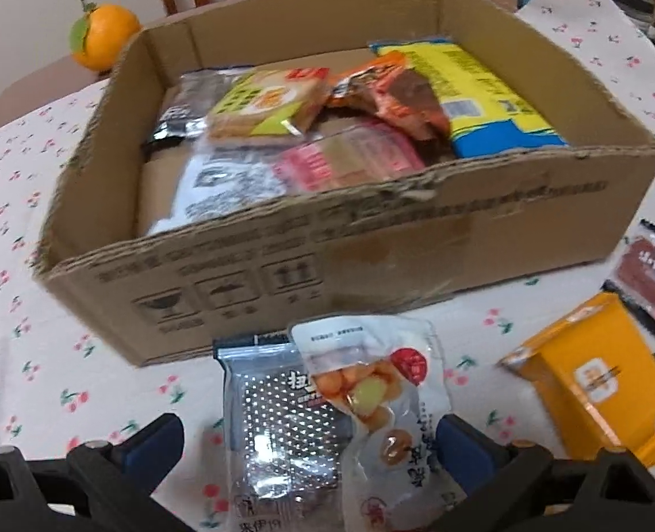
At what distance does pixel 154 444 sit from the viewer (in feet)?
0.357

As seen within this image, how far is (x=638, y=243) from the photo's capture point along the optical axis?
19.9 centimetres

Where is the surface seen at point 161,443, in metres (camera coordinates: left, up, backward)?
(0.050, -0.052, -0.113)

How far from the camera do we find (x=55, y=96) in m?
0.393

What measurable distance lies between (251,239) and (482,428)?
115 millimetres

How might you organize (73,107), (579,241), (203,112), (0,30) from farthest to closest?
(0,30)
(73,107)
(203,112)
(579,241)

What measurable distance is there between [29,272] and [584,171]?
303 millimetres

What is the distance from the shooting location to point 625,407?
12.5cm

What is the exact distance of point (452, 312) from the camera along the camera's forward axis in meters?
0.187

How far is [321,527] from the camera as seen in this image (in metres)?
0.126

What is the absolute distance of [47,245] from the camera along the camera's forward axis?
0.428 feet

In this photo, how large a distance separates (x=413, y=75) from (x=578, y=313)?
16.3 cm

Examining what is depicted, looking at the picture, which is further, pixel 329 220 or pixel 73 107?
pixel 73 107

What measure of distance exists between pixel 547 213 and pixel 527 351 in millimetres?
54

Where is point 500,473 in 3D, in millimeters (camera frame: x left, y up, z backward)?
(-38, -43, -79)

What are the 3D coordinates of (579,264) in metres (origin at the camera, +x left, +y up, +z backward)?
(-0.132, 0.004, -0.197)

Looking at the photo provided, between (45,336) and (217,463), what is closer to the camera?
(217,463)

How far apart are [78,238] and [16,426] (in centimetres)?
11.2

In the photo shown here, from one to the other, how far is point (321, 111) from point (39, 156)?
25.6 cm

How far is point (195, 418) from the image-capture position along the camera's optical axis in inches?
6.60

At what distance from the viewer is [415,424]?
14.0 centimetres

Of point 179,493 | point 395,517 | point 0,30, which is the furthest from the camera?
point 0,30

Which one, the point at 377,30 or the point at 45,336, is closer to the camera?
the point at 45,336
